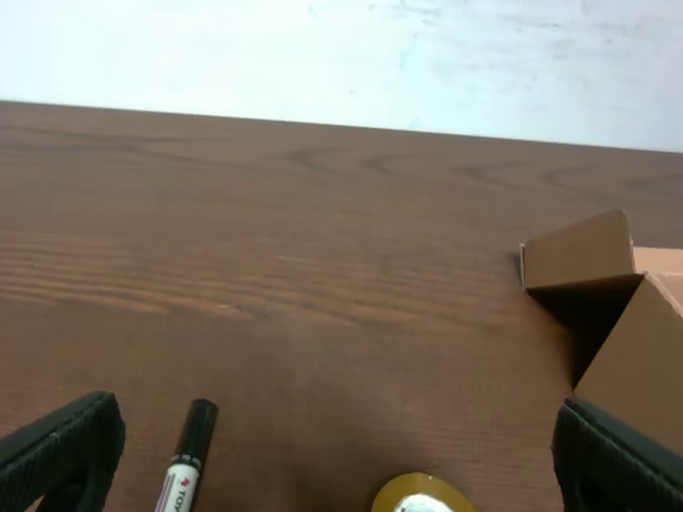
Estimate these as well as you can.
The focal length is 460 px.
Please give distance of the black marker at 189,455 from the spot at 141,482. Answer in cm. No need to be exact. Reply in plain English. It comes to 3 centimeters.
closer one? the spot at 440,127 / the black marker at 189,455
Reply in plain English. Going with the black marker at 189,455.
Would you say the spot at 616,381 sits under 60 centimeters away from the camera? yes
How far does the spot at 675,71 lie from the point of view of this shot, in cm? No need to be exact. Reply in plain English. Roughly 54 centimeters from the viewpoint.
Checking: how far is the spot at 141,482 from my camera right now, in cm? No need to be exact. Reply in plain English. Depth: 23 centimeters.
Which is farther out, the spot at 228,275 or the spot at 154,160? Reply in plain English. The farther one is the spot at 154,160.
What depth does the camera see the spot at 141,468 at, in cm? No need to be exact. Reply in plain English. Maybe 24 centimeters.
